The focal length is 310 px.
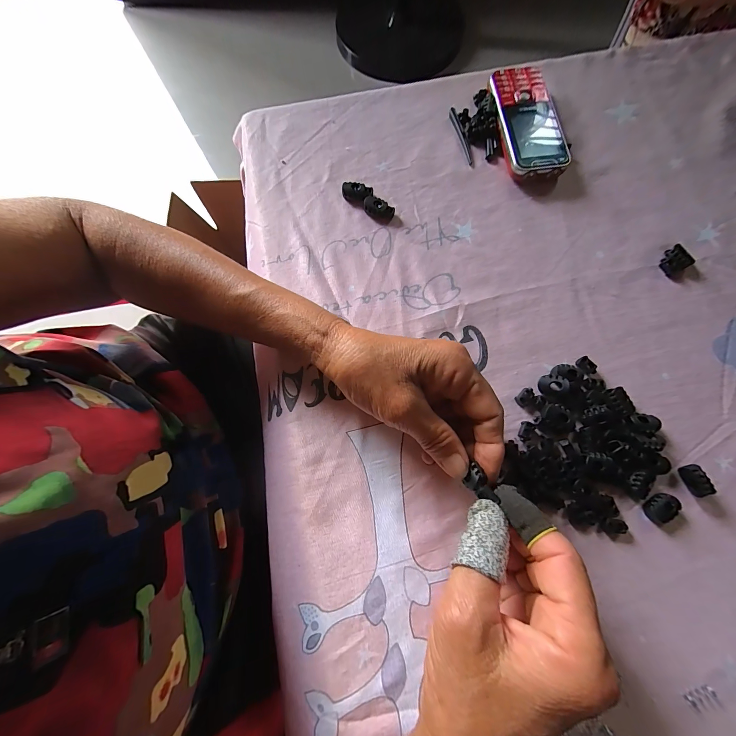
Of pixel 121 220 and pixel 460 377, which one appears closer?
pixel 460 377

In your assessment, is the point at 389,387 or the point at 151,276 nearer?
the point at 389,387

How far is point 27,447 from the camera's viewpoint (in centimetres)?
15.2

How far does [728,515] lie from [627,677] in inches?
5.41

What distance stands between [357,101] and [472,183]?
14.8 centimetres

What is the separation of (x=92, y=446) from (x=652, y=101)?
564 mm

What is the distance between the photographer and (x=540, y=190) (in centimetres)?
29.5

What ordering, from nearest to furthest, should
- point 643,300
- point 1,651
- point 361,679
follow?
point 1,651 → point 361,679 → point 643,300

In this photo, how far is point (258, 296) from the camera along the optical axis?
21.0 cm

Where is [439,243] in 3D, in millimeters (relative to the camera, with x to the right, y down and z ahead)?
(66, -114, 287)

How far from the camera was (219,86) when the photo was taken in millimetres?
983

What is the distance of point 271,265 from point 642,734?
428 mm

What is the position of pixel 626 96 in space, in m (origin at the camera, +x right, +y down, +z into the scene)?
(0.266, -0.279, 0.321)

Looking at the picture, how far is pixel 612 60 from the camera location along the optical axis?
33.4cm

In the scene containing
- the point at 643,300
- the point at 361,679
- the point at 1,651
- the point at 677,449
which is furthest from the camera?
the point at 643,300

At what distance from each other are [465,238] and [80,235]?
0.298m

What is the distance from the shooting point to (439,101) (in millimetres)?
320

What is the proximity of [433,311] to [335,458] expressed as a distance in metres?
0.146

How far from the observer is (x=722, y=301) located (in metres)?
0.271

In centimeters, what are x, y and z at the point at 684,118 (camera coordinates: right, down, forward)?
(31.6, -24.9, 31.3)

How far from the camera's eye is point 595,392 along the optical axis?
0.249 metres

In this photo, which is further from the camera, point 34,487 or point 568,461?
point 568,461

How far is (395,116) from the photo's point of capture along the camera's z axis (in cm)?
31.6
